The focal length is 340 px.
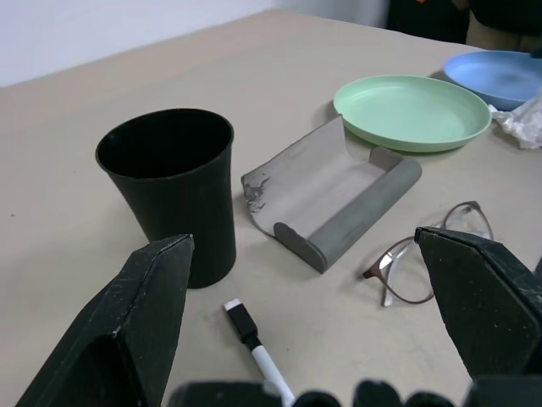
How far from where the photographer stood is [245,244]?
28.1 centimetres

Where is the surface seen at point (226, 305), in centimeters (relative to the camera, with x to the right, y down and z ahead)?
(-3.1, 6.8, 22.9)

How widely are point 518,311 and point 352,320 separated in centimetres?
17.7

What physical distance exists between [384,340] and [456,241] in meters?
0.159

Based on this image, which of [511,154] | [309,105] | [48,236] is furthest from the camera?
[309,105]

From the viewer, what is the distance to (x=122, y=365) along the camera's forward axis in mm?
61

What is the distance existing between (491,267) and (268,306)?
7.24 inches

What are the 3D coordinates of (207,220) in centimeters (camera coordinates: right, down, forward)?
(-3.9, 0.8, 20.6)

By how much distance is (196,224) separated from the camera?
20.3 centimetres

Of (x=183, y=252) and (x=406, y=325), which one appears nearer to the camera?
(x=183, y=252)

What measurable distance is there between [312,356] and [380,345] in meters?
0.046

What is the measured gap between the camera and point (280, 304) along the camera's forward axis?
24.0cm

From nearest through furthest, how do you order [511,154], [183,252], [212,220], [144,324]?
1. [144,324]
2. [183,252]
3. [212,220]
4. [511,154]

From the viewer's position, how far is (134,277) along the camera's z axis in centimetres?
7.1

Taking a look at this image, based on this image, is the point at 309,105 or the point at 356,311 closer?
the point at 356,311

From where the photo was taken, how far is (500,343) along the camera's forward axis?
0.225 feet

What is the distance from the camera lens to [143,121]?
0.221 m

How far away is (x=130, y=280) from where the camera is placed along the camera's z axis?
0.230 feet

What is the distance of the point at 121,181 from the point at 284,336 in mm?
141

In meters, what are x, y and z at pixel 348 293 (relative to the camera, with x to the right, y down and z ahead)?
(0.057, 0.063, 0.244)

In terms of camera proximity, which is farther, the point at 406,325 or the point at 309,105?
the point at 309,105

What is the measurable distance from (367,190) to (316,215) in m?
0.051

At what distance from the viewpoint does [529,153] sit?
37.0cm
